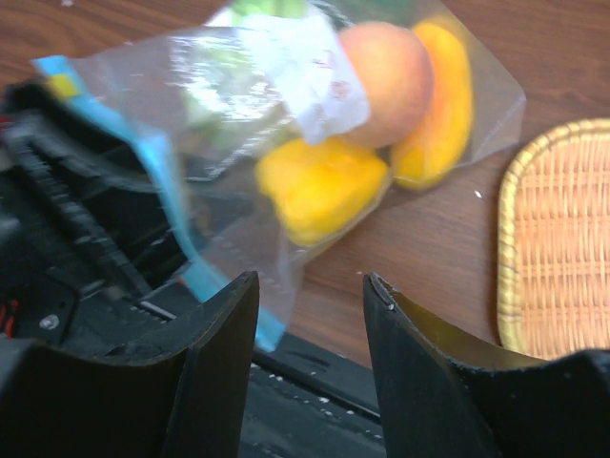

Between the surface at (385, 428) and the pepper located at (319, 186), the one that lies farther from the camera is the pepper located at (319, 186).
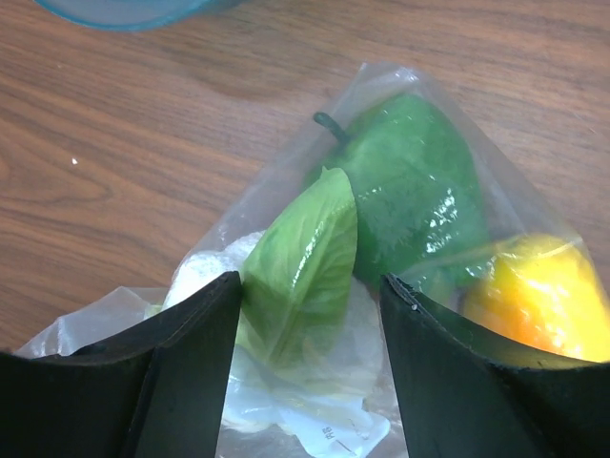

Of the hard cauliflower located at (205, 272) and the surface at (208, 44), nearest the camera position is the hard cauliflower located at (205, 272).
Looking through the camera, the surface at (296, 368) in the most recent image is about 15.1 cm away.
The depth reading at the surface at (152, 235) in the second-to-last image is 18.8 cm.
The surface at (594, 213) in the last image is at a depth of 18.9 cm.
